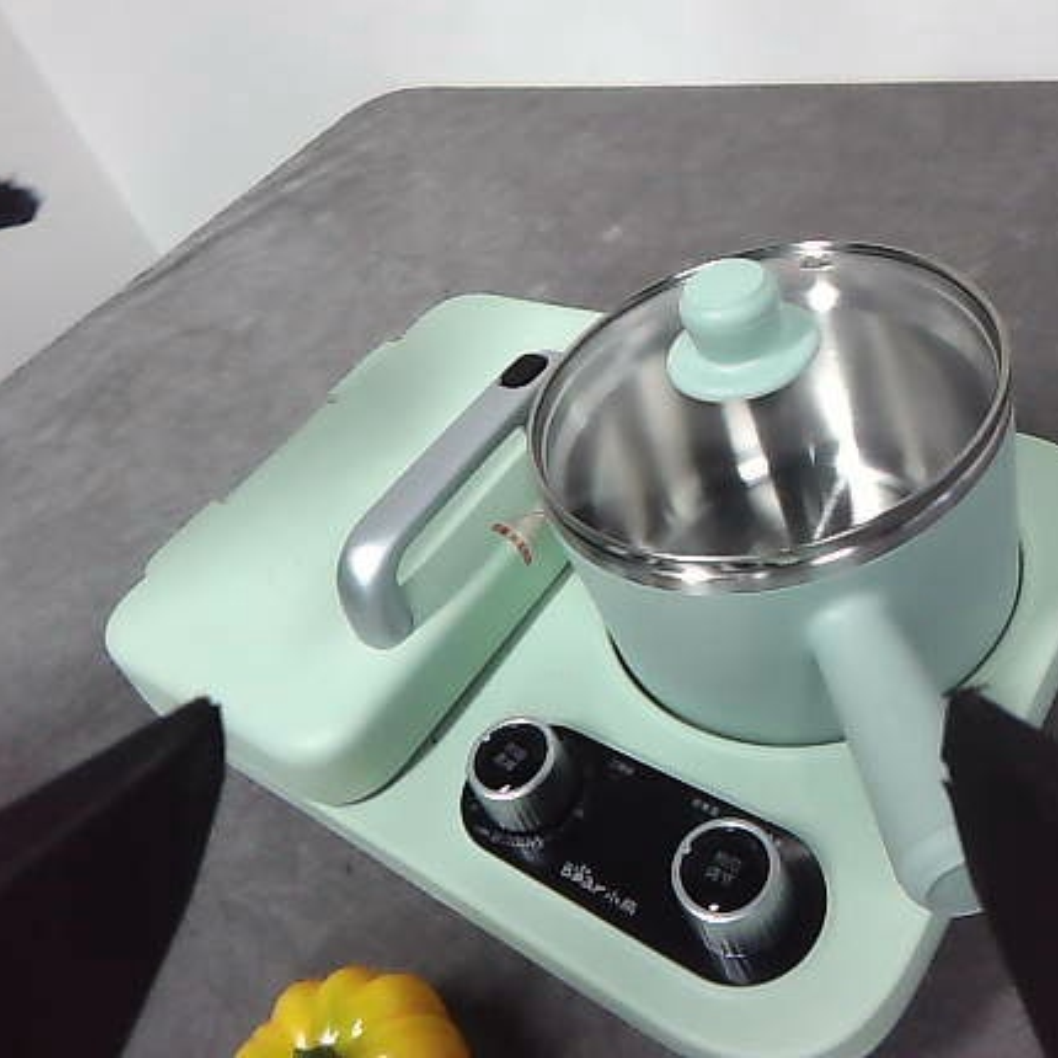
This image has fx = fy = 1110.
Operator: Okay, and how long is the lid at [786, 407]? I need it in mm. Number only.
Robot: 155
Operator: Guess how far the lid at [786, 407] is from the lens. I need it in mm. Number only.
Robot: 352
